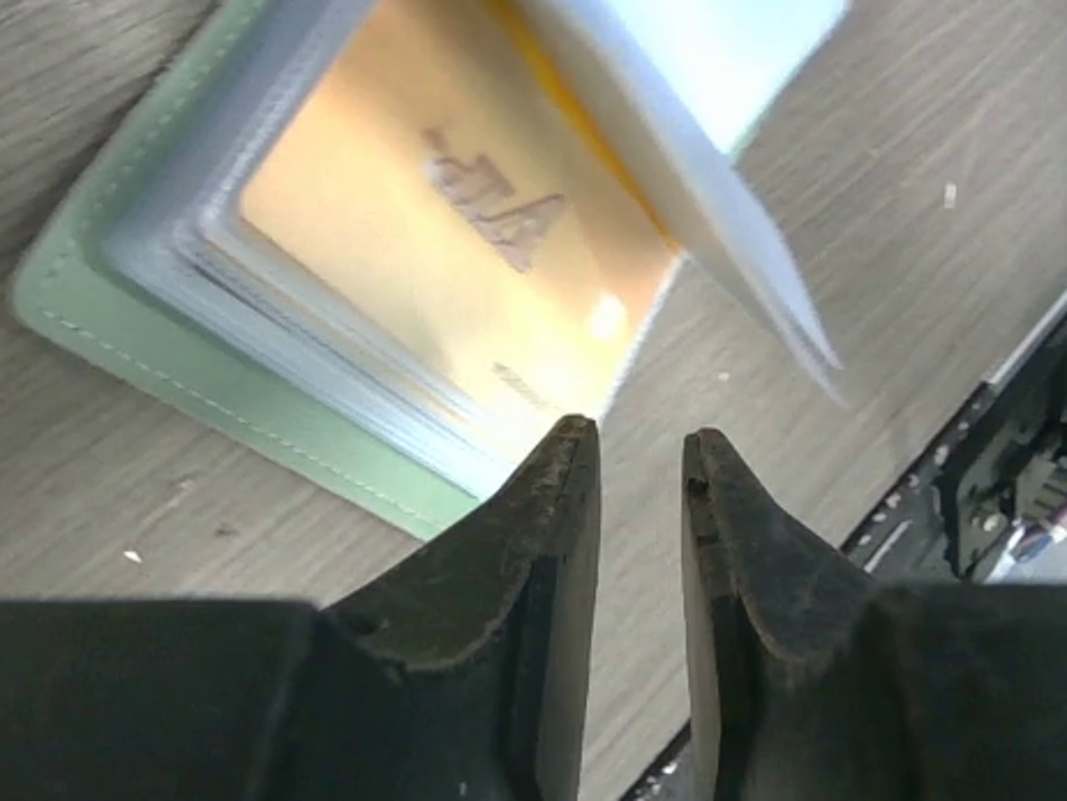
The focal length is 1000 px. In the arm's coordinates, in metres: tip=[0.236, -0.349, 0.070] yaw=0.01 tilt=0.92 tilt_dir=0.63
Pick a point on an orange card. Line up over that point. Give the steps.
Orange card: pixel (435, 220)
Going straight down, the gripper lands at: (491, 372)
Offset right in the image ≈ -0.010 m
Offset up in the image ≈ 0.029 m
Image right, in the arm's axes = (cos(yaw), sin(yaw)) = (cos(0.01), sin(0.01)) = (1.000, 0.010)
Image up, in the arm's axes = (-sin(yaw), cos(yaw)) = (-0.010, 1.000)
Move = offset right × image right + offset up × image up = -0.010 × (1.000, 0.010) + 0.029 × (-0.010, 1.000) = (-0.010, 0.029) m
New position = tip + move = (0.236, -0.349) + (-0.010, 0.029) = (0.226, -0.320) m
Distance to move = √((-0.010)² + 0.029²) = 0.031 m
Lined up before the move (within 0.02 m)? 0.031 ≥ 0.02, so no
